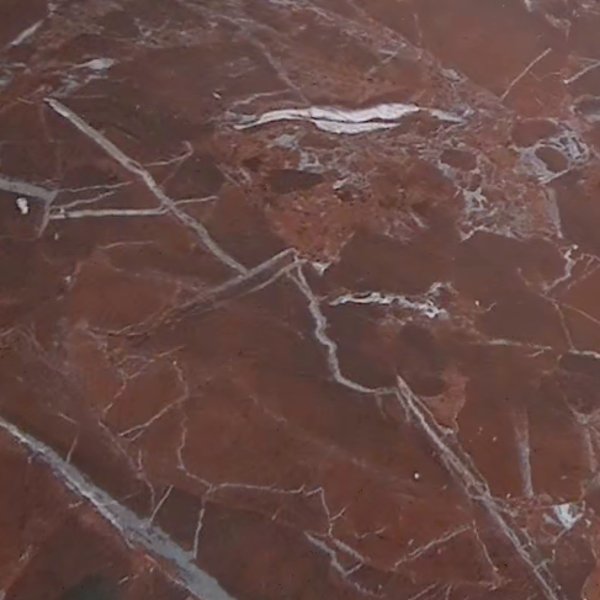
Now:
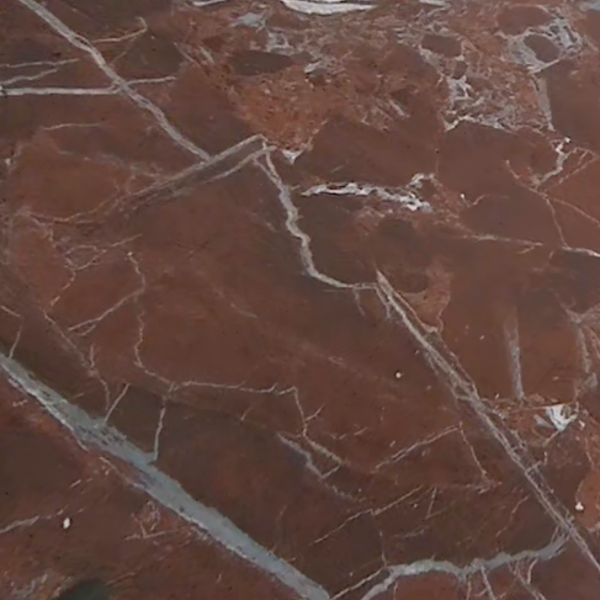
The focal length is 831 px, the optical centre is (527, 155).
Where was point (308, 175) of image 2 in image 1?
[336, 286]
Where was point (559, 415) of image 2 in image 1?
[567, 514]
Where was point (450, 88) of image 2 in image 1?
[466, 199]
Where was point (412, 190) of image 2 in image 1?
[430, 298]
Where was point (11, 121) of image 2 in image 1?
[72, 241]
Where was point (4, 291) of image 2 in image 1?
[63, 399]
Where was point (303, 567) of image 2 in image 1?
out of view
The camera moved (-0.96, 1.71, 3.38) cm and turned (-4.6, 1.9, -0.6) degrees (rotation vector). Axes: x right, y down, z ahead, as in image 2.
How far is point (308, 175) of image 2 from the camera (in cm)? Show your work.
Same point in image 1: (336, 286)
Lens distortion: small, but non-square pixels can throw off triangulation
Depth by eye ~ 36.3 cm
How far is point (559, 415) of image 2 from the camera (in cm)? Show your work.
Same point in image 1: (567, 514)
Lens distortion: small, but non-square pixels can throw off triangulation
Depth by eye ~ 33.3 cm
